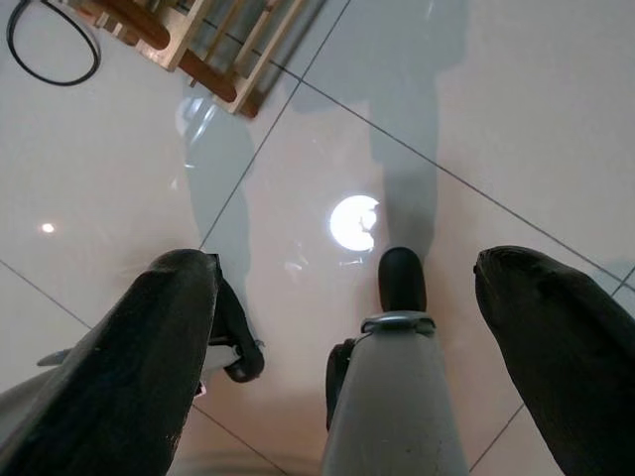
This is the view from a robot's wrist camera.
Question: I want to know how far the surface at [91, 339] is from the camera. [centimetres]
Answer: Its depth is about 6.2 centimetres.

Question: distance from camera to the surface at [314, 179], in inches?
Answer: 25.3 inches, roughly.

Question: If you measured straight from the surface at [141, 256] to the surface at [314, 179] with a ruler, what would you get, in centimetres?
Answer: My estimate is 34.1 centimetres.

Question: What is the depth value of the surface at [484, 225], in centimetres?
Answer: That's 60.8 centimetres.

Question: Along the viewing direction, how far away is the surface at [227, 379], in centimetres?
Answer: Its depth is about 70.1 centimetres.

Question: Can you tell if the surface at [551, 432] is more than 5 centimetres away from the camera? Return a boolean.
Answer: true

